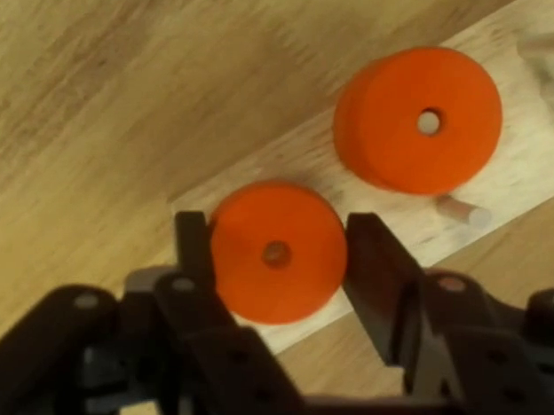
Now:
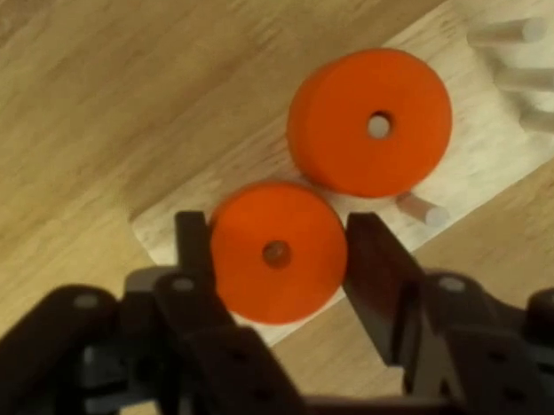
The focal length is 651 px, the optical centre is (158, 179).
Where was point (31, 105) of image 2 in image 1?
[107, 168]
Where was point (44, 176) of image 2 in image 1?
[123, 236]
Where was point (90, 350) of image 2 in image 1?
on the gripper
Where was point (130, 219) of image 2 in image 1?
hidden
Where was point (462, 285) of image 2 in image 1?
on the gripper
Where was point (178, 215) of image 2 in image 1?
on the gripper
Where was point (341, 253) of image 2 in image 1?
on the gripper
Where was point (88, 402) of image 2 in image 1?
on the gripper
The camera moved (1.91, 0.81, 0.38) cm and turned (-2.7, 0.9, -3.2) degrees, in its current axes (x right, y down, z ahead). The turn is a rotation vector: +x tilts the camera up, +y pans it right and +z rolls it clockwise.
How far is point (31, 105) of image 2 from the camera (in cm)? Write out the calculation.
In image 1: (107, 168)
Lens distortion: small
Without the rotation = (107, 168) rotated by (2.7, -0.9, 3.2) degrees = (98, 134)
Disparity in x = 98 - 31 = 67 px
Pixels from centre = 98 - 158 = -60 px
Depth = (focal length * move right - pixels from centre * move ahead) / disparity = (651 * 1.91 - (-60) * 0.38) / 67 = (1243.41 - (-22.8)) / 67 = 1266.21 / 67 = 18.9 cm
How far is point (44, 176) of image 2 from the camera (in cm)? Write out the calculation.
In image 1: (123, 236)
Lens distortion: small
Without the rotation = (123, 236) rotated by (2.7, -0.9, 3.2) degrees = (111, 203)
Disparity in x = 111 - 44 = 67 px
Pixels from centre = 111 - 158 = -47 px
Depth = (focal length * move right - pixels from centre * move ahead) / disparity = (651 * 1.91 - (-47) * 0.38) / 67 = (1243.41 - (-17.86)) / 67 = 1261.27 / 67 = 18.8 cm
